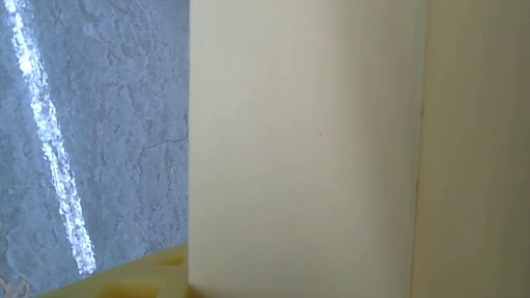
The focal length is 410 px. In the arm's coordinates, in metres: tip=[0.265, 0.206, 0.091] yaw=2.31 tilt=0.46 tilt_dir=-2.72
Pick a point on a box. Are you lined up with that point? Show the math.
Box: at (377, 92)
Spot straight below the gripper: (298, 256)
Offset right in the image ≈ 0.005 m
Offset up in the image ≈ 0.036 m
Image right, in the arm's axes = (cos(yaw), sin(yaw)) = (cos(2.31), sin(2.31)) = (-0.674, 0.739)
Image up, in the arm's axes = (-sin(yaw), cos(yaw)) = (-0.739, -0.674)
Move = offset right × image right + offset up × image up = 0.005 × (-0.674, 0.739) + 0.036 × (-0.739, -0.674) = (-0.030, -0.021) m
New position = tip + move = (0.265, 0.206) + (-0.030, -0.021) = (0.235, 0.185) m
Distance to move = √((-0.030)² + (-0.021)²) = 0.037 m
Lined up (within 0.02 m)? 0.037 ≥ 0.02, so no
